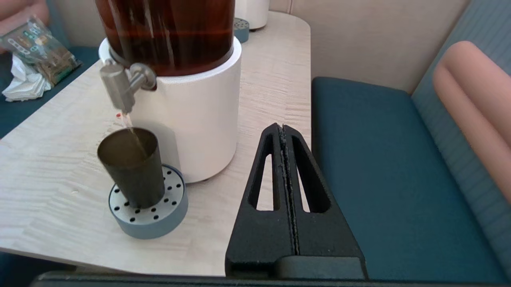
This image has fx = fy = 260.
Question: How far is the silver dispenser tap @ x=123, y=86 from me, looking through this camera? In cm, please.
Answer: 29.0cm

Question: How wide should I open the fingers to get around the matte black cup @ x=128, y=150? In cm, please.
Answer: 6.9cm

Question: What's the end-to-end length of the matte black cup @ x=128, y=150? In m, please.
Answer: 0.125m

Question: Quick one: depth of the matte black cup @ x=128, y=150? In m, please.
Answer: 0.368m

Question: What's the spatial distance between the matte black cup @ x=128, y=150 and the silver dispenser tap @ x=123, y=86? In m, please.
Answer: 0.114m

